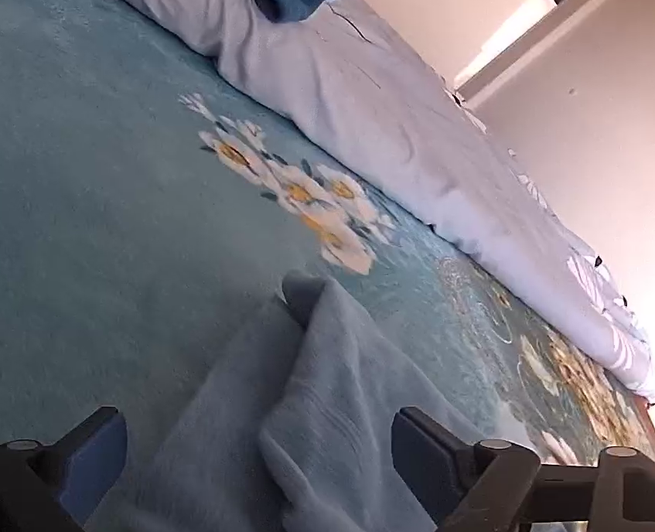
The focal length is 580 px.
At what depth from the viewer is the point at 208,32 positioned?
43.3cm

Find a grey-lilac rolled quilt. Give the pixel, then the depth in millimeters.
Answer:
(335,84), 511 millimeters

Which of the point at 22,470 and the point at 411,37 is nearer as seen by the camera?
the point at 22,470

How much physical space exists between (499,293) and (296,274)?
1.423 ft

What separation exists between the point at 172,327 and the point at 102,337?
4.0 centimetres

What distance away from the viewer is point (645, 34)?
2.89m

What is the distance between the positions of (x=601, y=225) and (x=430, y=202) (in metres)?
2.45

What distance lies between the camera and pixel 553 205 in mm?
2967

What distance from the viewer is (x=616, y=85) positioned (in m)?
2.93

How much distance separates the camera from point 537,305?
2.552 feet

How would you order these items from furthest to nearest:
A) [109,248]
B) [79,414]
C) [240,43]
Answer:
[240,43] → [109,248] → [79,414]

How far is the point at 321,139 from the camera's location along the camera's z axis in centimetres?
51.7

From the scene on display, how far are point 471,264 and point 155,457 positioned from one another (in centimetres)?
55.3

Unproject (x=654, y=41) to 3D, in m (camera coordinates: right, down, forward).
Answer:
(1.951, -1.307, 2.817)

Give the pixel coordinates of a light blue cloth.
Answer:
[319,424]

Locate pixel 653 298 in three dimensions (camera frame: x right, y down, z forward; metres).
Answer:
(1.482, 0.140, 2.319)

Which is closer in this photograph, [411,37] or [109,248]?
[109,248]

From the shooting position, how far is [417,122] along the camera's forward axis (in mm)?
724

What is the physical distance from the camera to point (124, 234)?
0.25m
